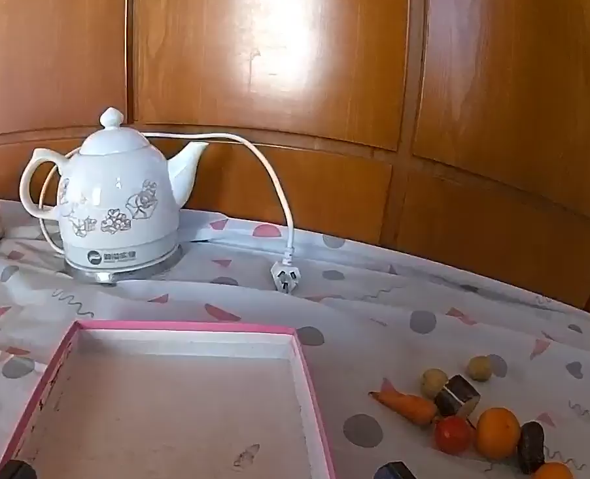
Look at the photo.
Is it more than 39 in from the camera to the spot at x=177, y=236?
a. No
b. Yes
a
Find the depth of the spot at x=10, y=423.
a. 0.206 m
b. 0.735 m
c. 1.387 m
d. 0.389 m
a
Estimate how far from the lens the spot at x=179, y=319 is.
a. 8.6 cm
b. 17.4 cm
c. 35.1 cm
c
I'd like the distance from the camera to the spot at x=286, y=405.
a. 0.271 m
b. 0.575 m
a
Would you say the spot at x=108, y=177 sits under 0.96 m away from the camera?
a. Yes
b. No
a
